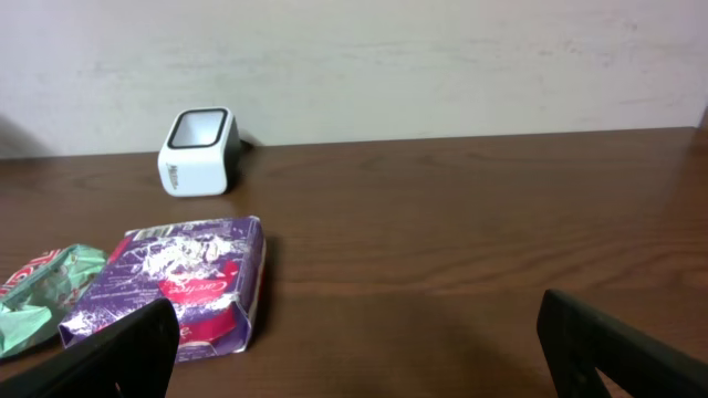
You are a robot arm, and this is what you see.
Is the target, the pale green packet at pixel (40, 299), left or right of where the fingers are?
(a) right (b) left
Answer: (b)
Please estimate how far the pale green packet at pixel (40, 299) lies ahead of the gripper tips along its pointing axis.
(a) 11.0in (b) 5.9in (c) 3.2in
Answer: (b)
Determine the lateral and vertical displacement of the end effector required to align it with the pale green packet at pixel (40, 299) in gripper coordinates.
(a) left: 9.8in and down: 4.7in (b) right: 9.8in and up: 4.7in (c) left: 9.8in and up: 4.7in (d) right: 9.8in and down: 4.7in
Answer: (a)
